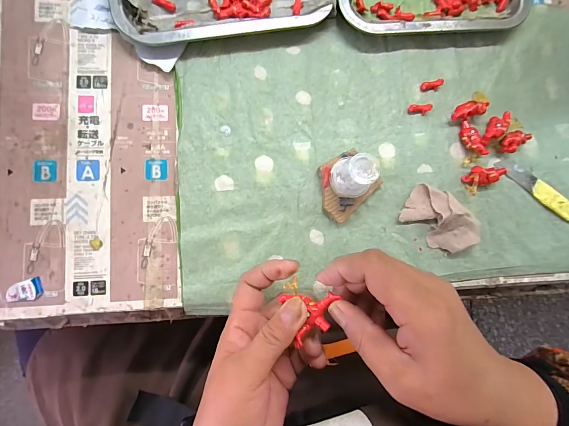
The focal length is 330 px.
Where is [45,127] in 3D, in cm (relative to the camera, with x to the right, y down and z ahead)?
(-21.9, -7.9, 29.9)

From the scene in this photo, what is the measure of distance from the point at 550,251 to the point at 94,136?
46.6 cm

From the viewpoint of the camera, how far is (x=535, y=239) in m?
0.340

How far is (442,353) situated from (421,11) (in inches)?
13.61

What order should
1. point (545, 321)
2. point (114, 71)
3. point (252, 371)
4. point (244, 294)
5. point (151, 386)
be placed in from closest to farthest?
point (252, 371), point (244, 294), point (114, 71), point (151, 386), point (545, 321)

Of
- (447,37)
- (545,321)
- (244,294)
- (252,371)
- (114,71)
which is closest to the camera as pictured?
(252,371)

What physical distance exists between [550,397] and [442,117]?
0.258 meters

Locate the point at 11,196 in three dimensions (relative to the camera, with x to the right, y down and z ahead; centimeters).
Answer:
(-24.2, -1.5, 29.0)

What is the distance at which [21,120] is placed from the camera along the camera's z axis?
297mm

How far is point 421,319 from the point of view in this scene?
0.191 metres

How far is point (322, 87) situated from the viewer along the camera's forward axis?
0.333 meters

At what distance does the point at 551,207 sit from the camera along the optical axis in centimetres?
34.3

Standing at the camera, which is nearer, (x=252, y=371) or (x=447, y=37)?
(x=252, y=371)

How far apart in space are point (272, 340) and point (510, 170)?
0.999 ft

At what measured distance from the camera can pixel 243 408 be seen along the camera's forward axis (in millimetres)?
213

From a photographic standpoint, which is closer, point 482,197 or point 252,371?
point 252,371

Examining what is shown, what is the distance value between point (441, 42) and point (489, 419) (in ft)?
1.156

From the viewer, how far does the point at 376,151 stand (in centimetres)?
33.2

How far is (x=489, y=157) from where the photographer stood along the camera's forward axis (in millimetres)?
345

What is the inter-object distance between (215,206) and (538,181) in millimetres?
337

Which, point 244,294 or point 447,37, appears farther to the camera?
point 447,37

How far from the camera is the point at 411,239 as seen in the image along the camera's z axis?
32.7 centimetres

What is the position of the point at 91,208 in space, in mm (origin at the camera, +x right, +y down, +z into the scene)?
(-175, -4, 296)
